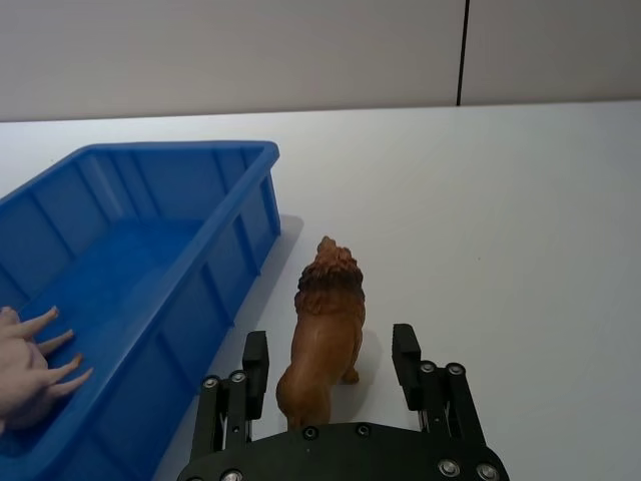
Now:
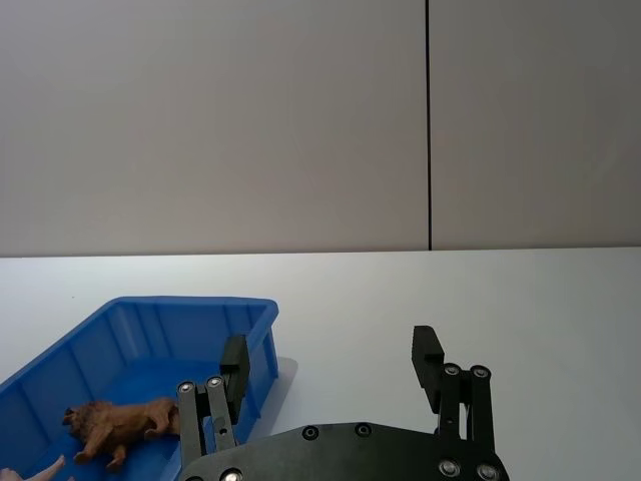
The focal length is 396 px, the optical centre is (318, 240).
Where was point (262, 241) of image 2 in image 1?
[262, 98]
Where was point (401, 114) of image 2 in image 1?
out of view
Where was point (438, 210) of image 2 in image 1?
[472, 54]
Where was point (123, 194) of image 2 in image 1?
[96, 41]
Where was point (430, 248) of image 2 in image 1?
[458, 102]
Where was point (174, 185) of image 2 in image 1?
[154, 28]
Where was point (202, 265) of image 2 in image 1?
[195, 126]
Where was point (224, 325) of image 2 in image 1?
[216, 175]
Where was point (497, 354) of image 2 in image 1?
[537, 211]
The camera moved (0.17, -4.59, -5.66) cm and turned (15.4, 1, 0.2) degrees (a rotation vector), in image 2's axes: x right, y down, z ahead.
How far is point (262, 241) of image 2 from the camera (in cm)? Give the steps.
Same point in image 1: (262, 98)
Lens distortion: small
Corrected for the turn = (262, 98) rotated by (-15.4, -1, -0.2) degrees = (258, 210)
Shift in y = 210 − 241 = -31 px
Pixels from centre = 210 − 240 = -30 px
Depth = (focal length × move down − pixels from centre × move ahead) / shift = (396 × (-4.59) − (-30) × (-5.66)) / (-31) = (-1817.64 − 169.8) / (-31) = -1987.44 / (-31) = 64.1 cm
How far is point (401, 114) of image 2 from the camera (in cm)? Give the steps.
Same point in image 1: out of view, so can't triangulate
Depth ≈ 51.5 cm
